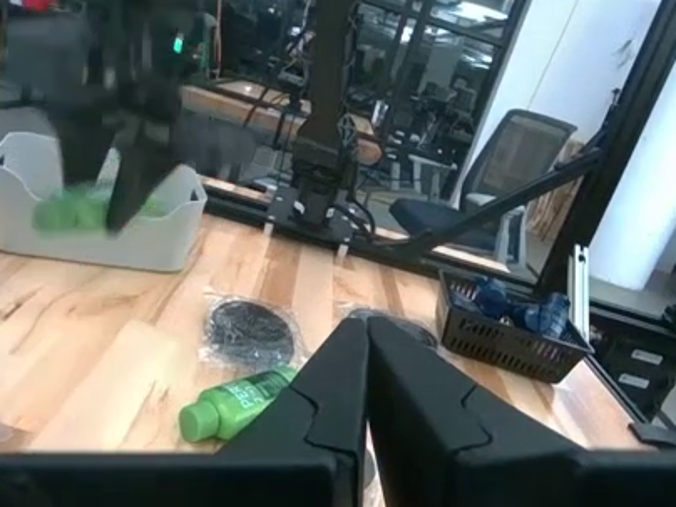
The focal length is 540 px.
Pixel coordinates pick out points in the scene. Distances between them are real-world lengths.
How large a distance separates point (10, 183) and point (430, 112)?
2776mm

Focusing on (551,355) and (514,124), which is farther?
(514,124)

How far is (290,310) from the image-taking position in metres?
0.554

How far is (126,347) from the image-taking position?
0.411m

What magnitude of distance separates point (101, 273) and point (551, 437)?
505 millimetres

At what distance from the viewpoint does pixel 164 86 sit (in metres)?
0.336

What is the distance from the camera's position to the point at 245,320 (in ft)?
1.647

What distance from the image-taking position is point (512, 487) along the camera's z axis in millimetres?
46

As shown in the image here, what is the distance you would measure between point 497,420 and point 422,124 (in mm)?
3098

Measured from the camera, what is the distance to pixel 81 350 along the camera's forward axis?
389 millimetres

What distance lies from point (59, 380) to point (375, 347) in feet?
1.094

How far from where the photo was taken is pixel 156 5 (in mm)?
308

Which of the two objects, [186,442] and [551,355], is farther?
[551,355]

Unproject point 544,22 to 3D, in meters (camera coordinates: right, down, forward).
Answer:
(1.345, -1.506, 3.521)

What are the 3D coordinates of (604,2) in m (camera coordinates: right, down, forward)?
(1.708, -1.609, 3.461)

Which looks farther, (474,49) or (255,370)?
(474,49)

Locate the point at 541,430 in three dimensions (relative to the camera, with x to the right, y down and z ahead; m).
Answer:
(0.023, 0.020, 0.064)

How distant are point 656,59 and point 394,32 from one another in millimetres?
3244

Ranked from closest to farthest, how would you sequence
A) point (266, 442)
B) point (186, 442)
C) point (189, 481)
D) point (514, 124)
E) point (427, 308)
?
point (189, 481), point (266, 442), point (186, 442), point (427, 308), point (514, 124)

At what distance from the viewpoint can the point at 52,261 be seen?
49.4 cm

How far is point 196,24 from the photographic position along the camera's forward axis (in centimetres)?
33.7

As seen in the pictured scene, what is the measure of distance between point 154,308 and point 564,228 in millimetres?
571

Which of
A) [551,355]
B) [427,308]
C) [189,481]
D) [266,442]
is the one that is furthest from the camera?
[427,308]
